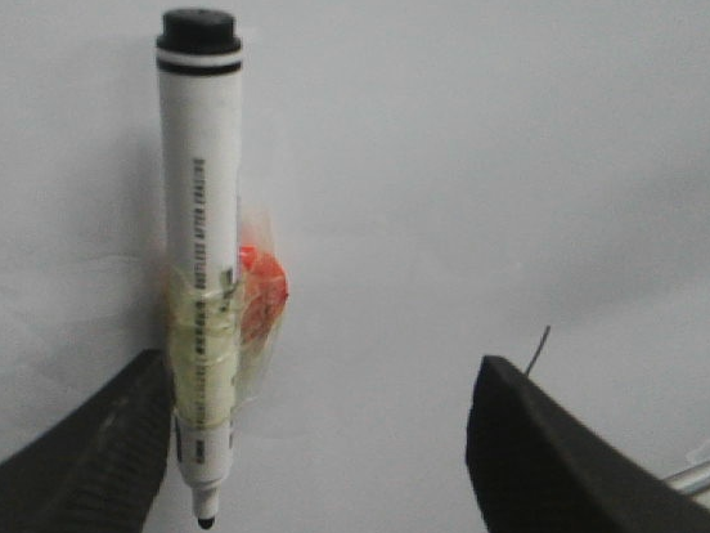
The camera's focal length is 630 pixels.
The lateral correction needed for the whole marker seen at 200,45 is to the left.
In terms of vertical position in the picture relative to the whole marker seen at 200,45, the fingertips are further down.
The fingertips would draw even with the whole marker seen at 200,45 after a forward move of 0.022 m.
